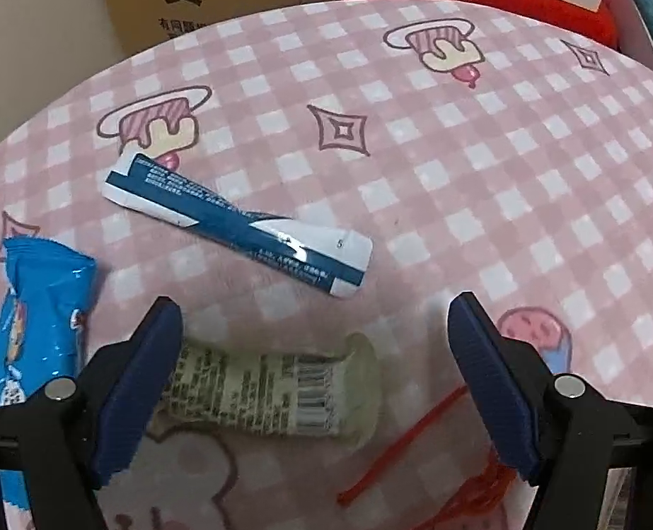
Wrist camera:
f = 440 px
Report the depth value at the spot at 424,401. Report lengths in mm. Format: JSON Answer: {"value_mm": 129}
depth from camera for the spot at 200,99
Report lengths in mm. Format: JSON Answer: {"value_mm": 176}
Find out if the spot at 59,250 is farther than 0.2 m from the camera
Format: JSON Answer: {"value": false}
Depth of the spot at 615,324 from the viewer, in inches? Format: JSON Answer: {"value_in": 5.4}
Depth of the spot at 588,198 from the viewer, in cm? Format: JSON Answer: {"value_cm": 15.9}
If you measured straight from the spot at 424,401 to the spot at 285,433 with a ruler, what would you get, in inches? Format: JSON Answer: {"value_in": 1.7}
